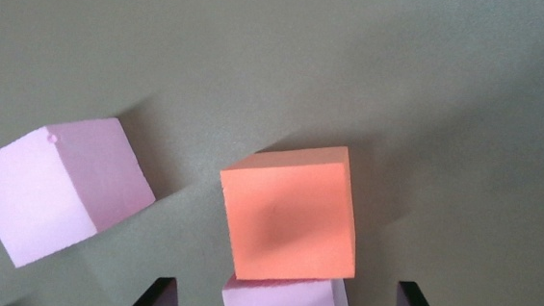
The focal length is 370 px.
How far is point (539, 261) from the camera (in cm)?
23.4
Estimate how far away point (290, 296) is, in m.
0.195
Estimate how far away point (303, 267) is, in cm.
19.2
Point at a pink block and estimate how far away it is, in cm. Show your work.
Position in the image: (73, 181)
Edge pixels: (36, 130), (86, 238)
Size in the image = √((86 − 36)² + (238 − 130)²) = 119 px
Real size ≈ 6.3 cm
Depth = focal length × real size ÷ size in the image = 370 × 6.3 ÷ 119 = 19.6 cm
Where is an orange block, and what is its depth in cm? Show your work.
Position in the image: (287, 198)
Edge pixels: (228, 221), (352, 211)
Size in the image = √((352 − 228)² + (221 − 211)²) = 124 px
Real size ≈ 6.4 cm
Depth = focal length × real size ÷ size in the image = 370 × 6.4 ÷ 124 = 19.1 cm
